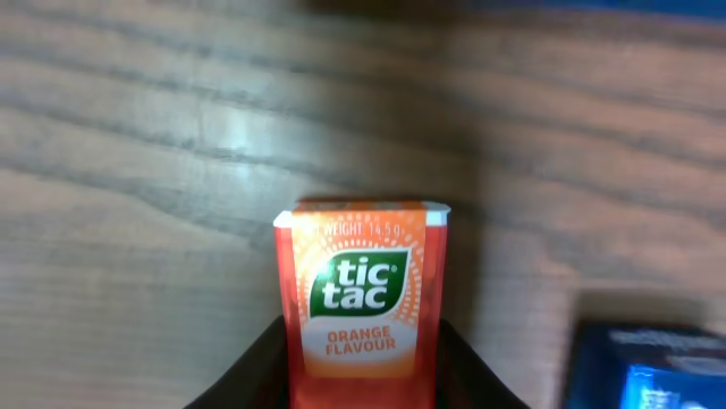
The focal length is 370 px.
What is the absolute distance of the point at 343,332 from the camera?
8.1 cm

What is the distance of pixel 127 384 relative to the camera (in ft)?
0.353

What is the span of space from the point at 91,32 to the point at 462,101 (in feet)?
0.305

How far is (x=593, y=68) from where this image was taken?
0.090 meters

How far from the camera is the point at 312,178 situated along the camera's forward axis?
0.096m

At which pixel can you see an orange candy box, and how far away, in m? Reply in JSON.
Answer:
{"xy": [363, 285], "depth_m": 0.079}

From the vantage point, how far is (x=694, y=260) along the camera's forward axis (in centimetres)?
10.0

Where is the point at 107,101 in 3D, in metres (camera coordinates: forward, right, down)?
(0.092, -0.063, -0.026)

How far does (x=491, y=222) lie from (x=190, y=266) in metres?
0.083

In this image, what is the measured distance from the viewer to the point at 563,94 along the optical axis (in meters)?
0.092

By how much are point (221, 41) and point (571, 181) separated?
0.314 ft

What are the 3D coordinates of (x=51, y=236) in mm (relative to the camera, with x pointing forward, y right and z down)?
(99, -83, 8)

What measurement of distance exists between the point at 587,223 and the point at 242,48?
0.329ft

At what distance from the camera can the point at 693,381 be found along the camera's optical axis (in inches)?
3.22

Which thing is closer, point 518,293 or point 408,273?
point 408,273

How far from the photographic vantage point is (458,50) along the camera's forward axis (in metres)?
0.090

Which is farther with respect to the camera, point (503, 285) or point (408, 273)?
point (503, 285)

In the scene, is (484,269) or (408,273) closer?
(408,273)
